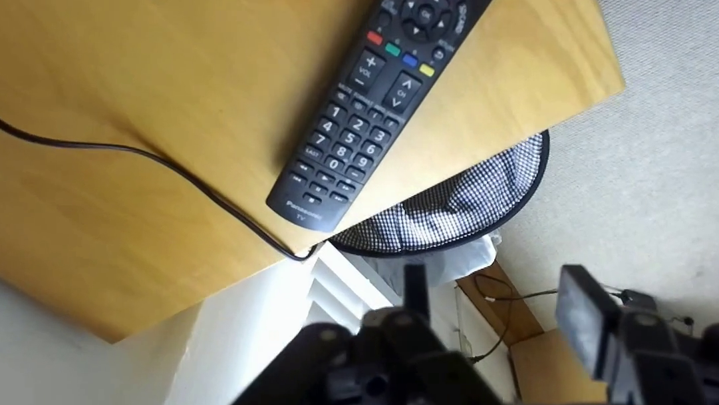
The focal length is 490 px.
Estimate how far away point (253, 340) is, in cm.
54.2
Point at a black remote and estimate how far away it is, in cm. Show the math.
Pixel: (415, 30)
Edges: (338, 75), (406, 122)
Apparent size = sqrt((406 - 338)^2 + (122 - 75)^2) = 83 px
True size: about 4.6 cm
Distance from the camera = focal length * true size / apparent size = 490 * 4.6 / 83 = 27.2 cm
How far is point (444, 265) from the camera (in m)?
1.044
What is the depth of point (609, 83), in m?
0.295
